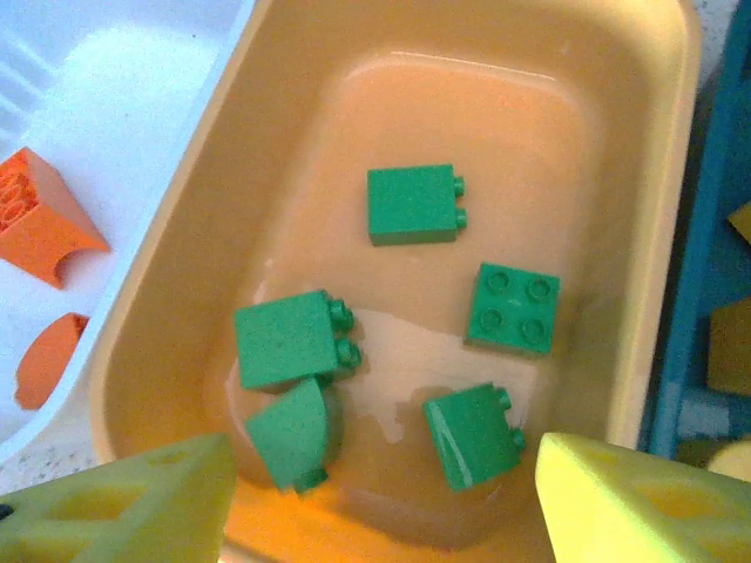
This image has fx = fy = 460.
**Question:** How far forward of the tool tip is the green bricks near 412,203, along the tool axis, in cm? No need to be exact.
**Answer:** 13 cm.

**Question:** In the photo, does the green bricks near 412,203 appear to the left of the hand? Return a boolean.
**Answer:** False

